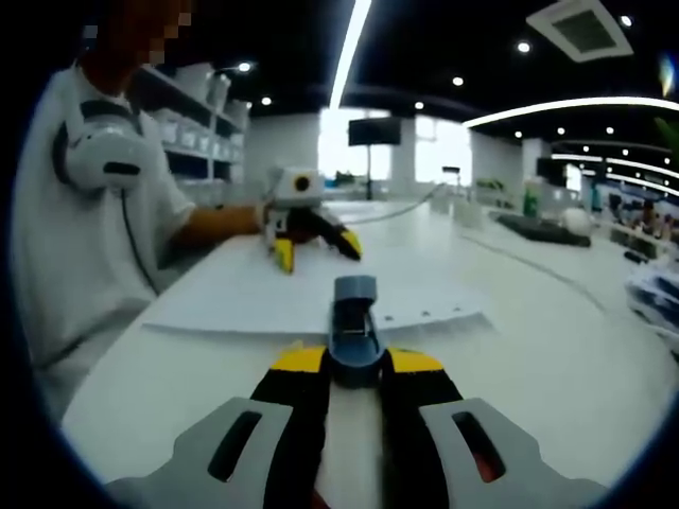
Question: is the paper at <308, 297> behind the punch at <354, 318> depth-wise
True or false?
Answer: True.

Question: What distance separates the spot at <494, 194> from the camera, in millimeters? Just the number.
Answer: 3381

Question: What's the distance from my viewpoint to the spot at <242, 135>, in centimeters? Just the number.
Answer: 306.0

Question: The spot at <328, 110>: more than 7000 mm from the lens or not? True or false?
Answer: False.

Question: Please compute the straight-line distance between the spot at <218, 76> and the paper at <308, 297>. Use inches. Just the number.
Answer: 121.1

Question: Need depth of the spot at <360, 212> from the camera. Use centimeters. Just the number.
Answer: 73.6

